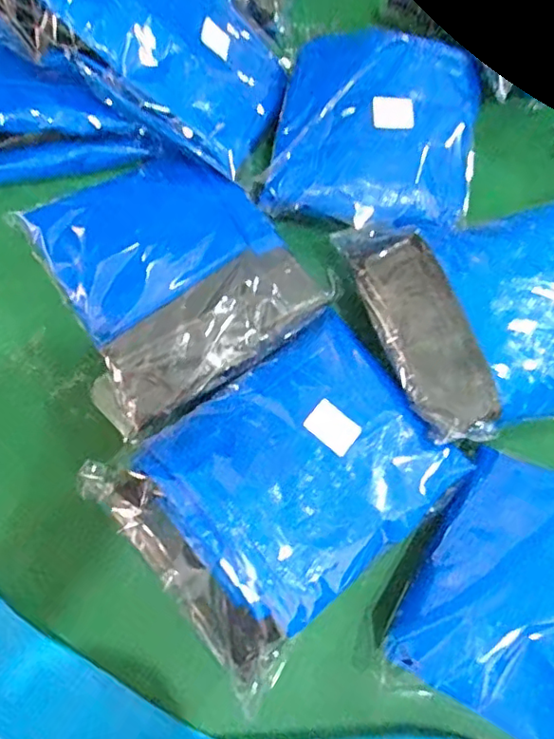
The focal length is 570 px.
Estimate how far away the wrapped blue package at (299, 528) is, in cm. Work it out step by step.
Edge pixels: (163, 584), (401, 394)
Physical size ≈ 23.3 cm
Apparent size = √((401 - 163)² + (584 - 394)²) = 305 px
Distance from the camera = focal length · physical size / apparent size = 570 · 23.3 / 305 = 43.5 cm
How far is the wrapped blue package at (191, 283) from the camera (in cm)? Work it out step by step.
Edge pixels: (93, 393), (330, 293)
Physical size ≈ 24.1 cm
Apparent size = √((330 - 93)² + (393 - 293)²) = 257 px
Distance from the camera = focal length · physical size / apparent size = 570 · 24.1 / 257 = 53.5 cm
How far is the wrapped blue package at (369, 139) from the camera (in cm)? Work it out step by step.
Edge pixels: (277, 126), (474, 126)
Physical size ≈ 19.8 cm
Apparent size = 474 - 277 = 197 px
Distance from the camera = focal length · physical size / apparent size = 570 · 19.8 / 197 = 57.3 cm
